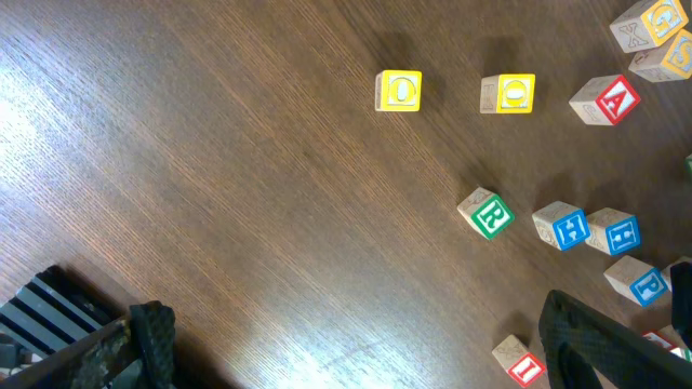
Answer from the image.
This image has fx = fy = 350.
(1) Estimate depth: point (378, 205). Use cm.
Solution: 32.2 centimetres
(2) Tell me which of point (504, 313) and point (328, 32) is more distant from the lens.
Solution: point (504, 313)
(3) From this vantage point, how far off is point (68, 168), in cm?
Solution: 29.0 centimetres
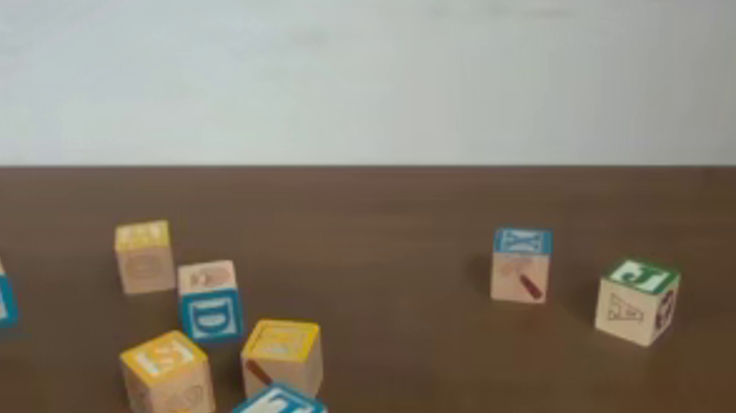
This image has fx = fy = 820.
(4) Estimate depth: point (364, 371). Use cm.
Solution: 40.0 centimetres
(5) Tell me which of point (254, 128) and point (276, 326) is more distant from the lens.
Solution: point (254, 128)
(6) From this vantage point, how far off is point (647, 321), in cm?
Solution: 40.7 centimetres
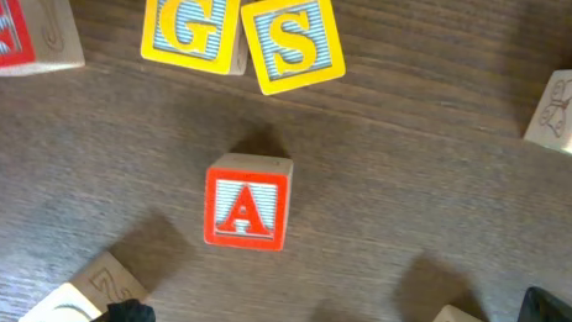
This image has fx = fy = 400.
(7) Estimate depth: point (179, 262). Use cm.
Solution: 19.2 centimetres
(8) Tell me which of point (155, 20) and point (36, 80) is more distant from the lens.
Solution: point (36, 80)
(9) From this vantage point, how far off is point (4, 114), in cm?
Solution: 18.5 centimetres
